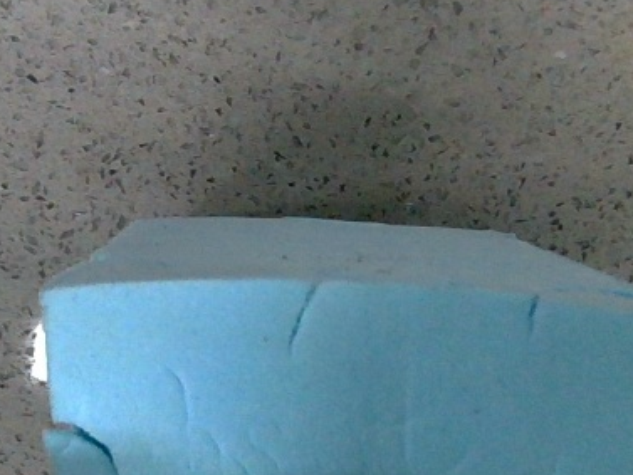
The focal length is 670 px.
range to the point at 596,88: 193 mm.
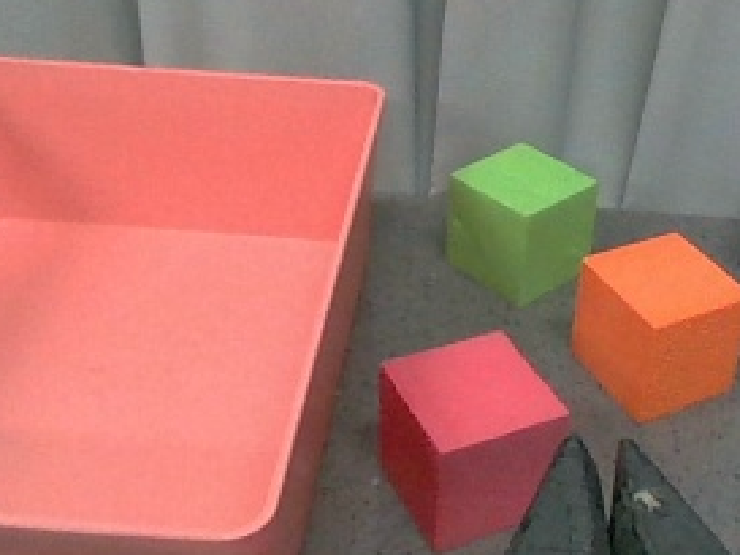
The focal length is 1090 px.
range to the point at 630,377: 521 mm.
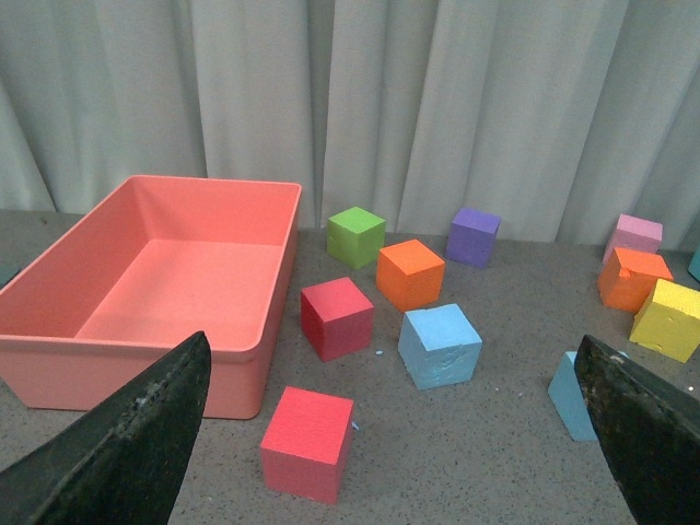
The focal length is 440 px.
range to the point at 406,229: 726 mm.
